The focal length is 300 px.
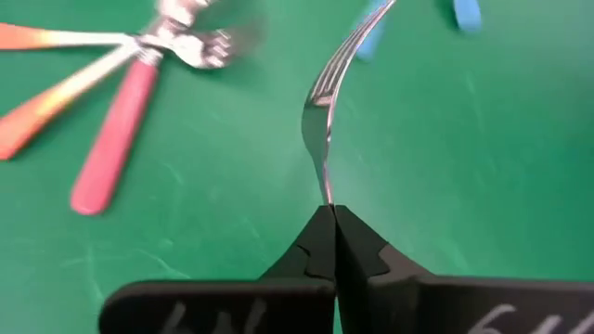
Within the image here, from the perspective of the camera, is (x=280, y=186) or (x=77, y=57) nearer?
(x=280, y=186)

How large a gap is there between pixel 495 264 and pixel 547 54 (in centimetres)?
15.6

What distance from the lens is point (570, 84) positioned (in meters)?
0.207

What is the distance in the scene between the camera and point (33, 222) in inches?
6.98

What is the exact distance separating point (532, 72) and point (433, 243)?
5.60 inches

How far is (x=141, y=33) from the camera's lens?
0.692ft

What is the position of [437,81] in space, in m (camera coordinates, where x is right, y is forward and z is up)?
(0.094, 0.206, 0.060)

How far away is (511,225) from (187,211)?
7.68 inches

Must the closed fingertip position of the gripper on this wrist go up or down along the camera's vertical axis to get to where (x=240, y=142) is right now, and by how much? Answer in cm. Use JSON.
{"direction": "up", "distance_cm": 3.5}

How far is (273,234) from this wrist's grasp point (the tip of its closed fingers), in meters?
0.076

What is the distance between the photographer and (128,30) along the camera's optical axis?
21.3 cm

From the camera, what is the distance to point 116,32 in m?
0.213

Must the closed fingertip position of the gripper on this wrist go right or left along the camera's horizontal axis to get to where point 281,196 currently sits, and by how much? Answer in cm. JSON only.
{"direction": "left", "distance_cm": 2.2}

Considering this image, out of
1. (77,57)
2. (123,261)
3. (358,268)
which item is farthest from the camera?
(77,57)

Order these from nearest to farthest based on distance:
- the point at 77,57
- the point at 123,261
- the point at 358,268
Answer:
the point at 358,268 → the point at 123,261 → the point at 77,57

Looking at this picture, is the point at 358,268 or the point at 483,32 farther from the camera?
the point at 483,32

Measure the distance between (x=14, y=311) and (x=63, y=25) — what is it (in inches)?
7.37

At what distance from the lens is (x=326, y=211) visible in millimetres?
101

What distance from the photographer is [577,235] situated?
179 millimetres

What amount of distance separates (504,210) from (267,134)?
0.502ft

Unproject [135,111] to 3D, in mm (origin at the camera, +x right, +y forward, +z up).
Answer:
(-103, 187, 35)

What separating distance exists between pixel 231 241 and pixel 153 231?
4.7 cm

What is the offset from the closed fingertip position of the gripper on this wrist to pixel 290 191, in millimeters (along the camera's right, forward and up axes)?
(-17, 75, 4)

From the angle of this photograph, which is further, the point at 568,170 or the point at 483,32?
the point at 483,32

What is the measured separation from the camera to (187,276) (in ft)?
0.560

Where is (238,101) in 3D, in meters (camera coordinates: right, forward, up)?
(-0.041, 0.200, 0.044)

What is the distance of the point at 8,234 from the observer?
175 mm
